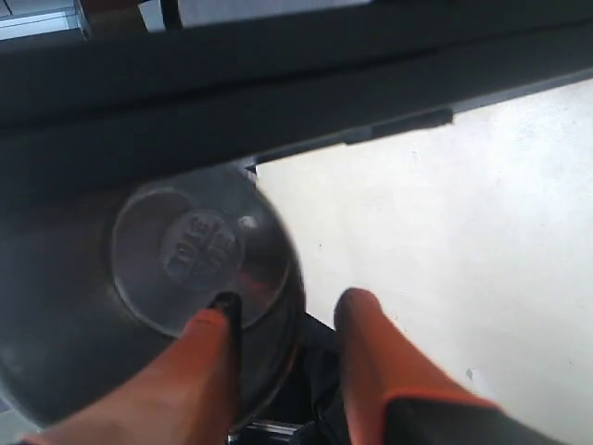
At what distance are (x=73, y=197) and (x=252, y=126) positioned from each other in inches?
1.20

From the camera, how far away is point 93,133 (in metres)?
0.070

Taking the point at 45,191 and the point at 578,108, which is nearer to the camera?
the point at 45,191

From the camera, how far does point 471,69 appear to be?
0.095 metres

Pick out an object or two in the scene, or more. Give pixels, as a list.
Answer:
- mug (200, 246)

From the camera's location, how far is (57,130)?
0.224 ft

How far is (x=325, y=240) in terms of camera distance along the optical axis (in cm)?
63.1

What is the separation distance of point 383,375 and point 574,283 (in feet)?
0.837

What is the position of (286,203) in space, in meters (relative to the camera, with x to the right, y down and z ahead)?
(-0.014, 0.001, 0.748)

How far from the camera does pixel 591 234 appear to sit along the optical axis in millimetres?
262

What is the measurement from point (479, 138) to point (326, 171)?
266 millimetres

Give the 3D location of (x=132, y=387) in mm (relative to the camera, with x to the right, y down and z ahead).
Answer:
(-25, 29, 72)

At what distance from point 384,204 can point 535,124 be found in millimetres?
198

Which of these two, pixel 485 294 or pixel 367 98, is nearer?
pixel 367 98

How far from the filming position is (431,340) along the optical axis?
450mm

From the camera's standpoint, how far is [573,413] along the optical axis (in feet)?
1.015

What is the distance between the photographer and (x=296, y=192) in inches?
27.27

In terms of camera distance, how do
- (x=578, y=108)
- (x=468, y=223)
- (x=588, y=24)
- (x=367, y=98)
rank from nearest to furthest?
1. (x=367, y=98)
2. (x=588, y=24)
3. (x=578, y=108)
4. (x=468, y=223)
